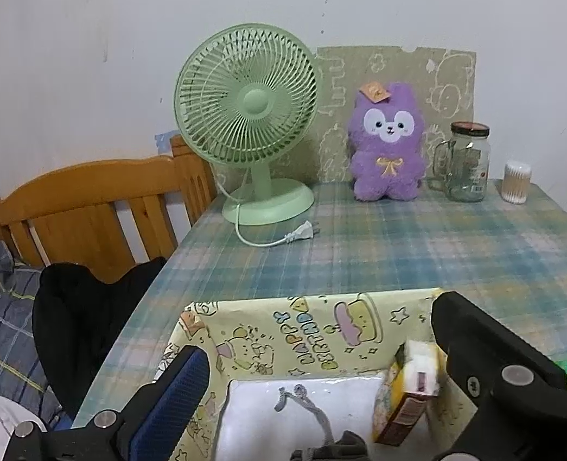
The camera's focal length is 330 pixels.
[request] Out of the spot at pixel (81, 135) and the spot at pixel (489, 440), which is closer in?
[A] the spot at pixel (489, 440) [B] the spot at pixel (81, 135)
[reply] [A]
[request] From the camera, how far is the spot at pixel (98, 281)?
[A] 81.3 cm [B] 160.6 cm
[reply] [A]
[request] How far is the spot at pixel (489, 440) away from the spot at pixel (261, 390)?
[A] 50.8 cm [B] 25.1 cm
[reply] [B]
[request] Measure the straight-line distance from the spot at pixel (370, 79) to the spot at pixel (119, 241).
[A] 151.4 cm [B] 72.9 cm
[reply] [B]
